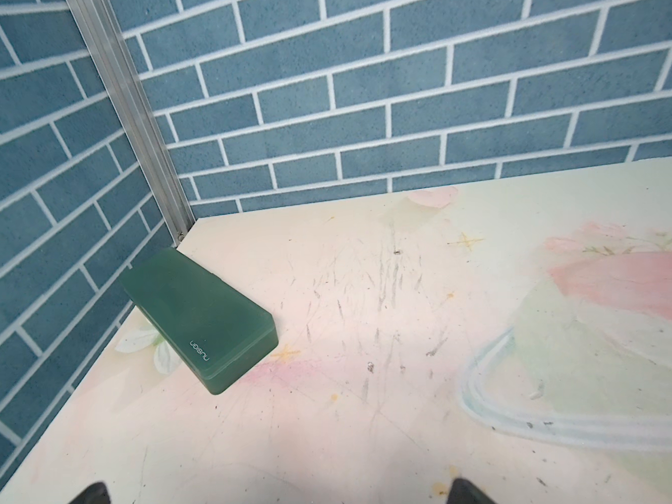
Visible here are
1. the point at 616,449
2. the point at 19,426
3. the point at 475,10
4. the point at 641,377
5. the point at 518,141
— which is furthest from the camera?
the point at 518,141

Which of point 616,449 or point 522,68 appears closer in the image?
point 616,449

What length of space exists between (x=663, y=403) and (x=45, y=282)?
0.462 meters

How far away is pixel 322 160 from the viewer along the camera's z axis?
46.3 centimetres

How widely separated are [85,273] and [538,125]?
0.518 m

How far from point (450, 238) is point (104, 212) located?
15.02 inches

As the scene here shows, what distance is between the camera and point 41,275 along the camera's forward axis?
0.930 ft

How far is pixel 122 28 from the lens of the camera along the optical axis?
395 mm

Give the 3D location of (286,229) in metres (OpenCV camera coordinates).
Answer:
(-0.063, -0.023, 0.410)

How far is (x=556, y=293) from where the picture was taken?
277mm

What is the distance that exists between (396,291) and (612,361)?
0.137 m

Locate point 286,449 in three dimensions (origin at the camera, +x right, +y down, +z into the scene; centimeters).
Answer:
(-3.0, 11.3, 19.4)

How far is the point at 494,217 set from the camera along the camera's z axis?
0.369 meters

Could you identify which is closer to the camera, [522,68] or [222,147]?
[522,68]

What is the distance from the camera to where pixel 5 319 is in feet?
0.804

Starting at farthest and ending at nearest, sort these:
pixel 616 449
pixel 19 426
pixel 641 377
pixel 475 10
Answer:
1. pixel 475 10
2. pixel 19 426
3. pixel 641 377
4. pixel 616 449

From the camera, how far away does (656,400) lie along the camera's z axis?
0.206 m

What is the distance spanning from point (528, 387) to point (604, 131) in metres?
0.329

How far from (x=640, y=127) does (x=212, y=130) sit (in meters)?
0.472

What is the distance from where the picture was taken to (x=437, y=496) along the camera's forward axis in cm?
17.0

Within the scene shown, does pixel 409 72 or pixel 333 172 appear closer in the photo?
pixel 409 72

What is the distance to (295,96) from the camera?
1.396 ft

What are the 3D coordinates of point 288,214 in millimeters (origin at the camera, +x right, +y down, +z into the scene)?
(-65, -42, 440)
